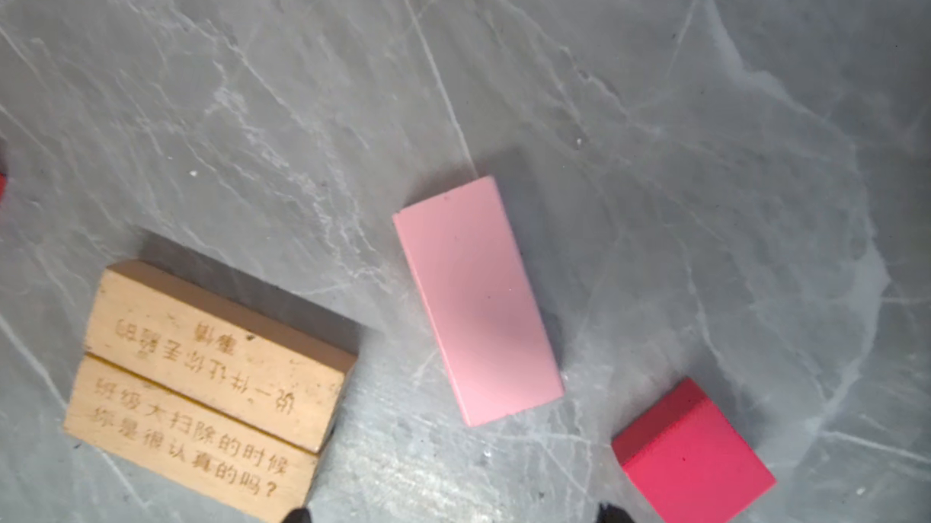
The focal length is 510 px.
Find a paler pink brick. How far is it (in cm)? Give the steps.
Position in the image: (477, 299)
Opposite edges: (441, 193), (518, 412)
Size in pixels = √((518 - 441)² + (412 - 193)²) = 232 px
Physical size ≈ 6.0 cm
Depth = focal length · physical size / size in pixels = 510 · 6.0 / 232 = 13.2 cm
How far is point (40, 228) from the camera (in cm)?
16.1
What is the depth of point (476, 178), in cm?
15.0
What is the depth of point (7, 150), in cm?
15.9
